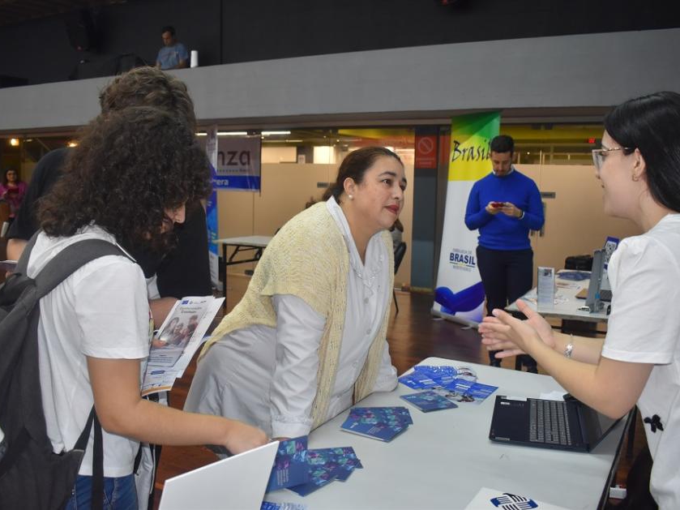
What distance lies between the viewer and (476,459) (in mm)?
1436

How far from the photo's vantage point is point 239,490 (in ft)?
2.79

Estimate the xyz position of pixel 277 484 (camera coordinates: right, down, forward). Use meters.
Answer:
(-0.13, 0.48, 1.21)

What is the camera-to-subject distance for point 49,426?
1.05m

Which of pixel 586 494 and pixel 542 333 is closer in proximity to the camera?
pixel 586 494

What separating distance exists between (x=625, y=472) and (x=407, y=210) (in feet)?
17.7

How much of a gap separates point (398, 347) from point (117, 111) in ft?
14.1

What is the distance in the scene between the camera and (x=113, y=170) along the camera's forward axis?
3.40 feet

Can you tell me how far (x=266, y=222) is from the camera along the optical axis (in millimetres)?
9173

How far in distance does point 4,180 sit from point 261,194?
6.18 m

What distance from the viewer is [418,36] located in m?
6.95

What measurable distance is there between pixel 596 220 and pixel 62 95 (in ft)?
24.5

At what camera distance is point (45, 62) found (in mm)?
10680

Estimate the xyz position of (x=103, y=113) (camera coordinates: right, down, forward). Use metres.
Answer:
(-0.60, -0.36, 1.46)

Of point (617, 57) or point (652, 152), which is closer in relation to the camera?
point (652, 152)

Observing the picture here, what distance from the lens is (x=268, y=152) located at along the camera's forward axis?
9049mm

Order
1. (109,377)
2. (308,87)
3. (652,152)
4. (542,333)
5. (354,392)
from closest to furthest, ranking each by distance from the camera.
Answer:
(109,377) → (652,152) → (542,333) → (354,392) → (308,87)

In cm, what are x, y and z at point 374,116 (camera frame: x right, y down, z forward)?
(39, -155, 647)

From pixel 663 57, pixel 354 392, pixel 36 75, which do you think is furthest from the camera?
pixel 36 75

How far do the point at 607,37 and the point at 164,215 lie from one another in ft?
16.4

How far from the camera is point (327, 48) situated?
7546mm

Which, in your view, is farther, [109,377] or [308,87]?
[308,87]

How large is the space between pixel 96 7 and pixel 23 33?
2.19m
